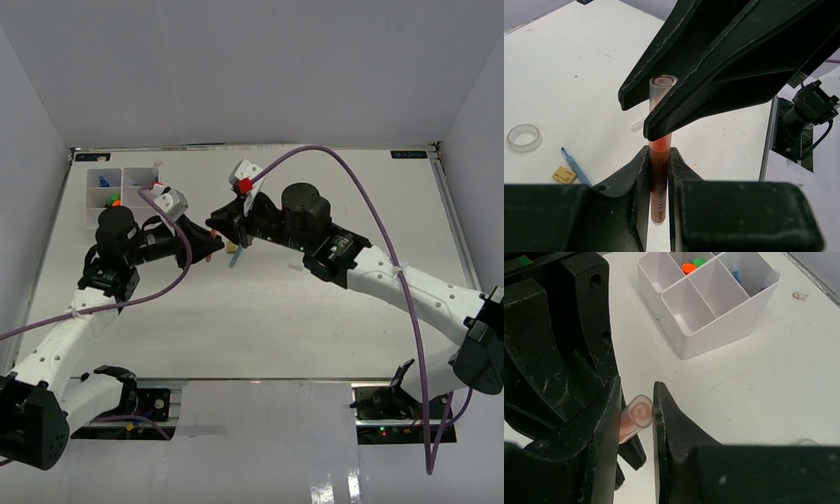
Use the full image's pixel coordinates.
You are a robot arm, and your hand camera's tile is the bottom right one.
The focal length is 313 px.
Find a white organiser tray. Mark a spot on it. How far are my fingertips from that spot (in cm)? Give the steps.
Where the fingertips would meet: pixel (638, 389), depth ≈ 14.9 cm
White organiser tray: pixel (715, 331), depth ≈ 45.5 cm
Ahead = object depth - fingertip depth = 45.5 - 14.9 = 30.6 cm
Right of the fingertips ≈ 9.9 cm
Down from the fingertips ≈ -5.1 cm
Straight-line distance = sqrt(ahead^2 + right^2 + down^2) = sqrt(30.6^2 + 9.9^2 + (-5.1)^2) = 32.6 cm
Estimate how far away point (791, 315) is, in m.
0.535
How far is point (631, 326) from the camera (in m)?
0.519
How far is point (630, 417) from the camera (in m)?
0.130
